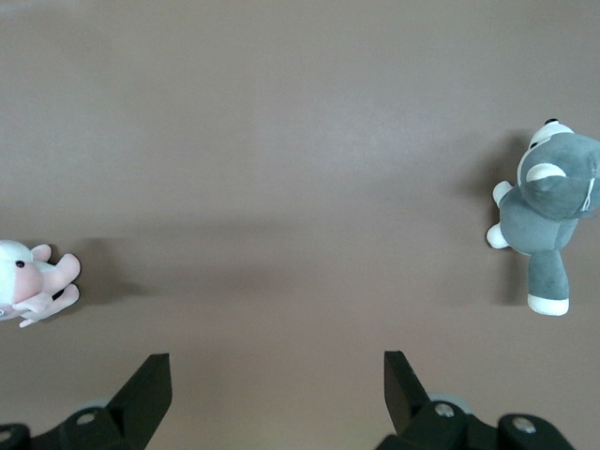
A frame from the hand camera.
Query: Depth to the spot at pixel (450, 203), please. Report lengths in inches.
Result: 23.7 in
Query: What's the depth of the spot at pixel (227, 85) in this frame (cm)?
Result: 58.6 cm
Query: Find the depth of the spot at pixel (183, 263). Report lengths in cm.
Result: 63.2 cm
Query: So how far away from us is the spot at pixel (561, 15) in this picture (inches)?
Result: 21.8 in
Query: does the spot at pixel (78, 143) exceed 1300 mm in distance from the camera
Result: no
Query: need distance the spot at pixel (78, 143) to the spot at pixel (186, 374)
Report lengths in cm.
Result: 44.7 cm
